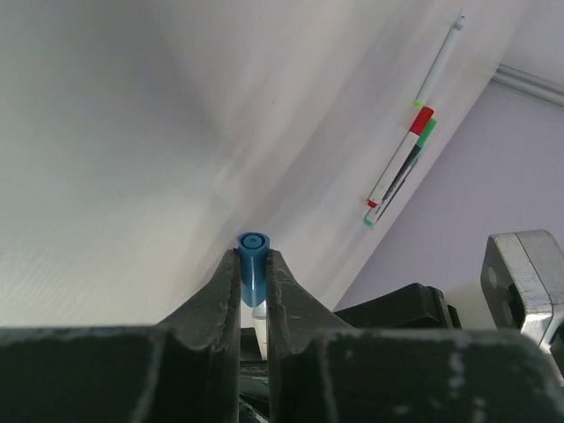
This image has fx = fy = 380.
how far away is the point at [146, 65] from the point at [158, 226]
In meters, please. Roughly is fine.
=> about 0.07 meters
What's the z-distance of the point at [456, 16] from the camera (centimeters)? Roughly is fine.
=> about 33 centimeters
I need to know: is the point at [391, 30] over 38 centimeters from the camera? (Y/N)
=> N
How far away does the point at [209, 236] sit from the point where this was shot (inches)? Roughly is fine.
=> about 7 inches
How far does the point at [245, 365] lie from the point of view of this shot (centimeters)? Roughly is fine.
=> about 20 centimeters
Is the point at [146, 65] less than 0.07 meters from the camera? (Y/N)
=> N
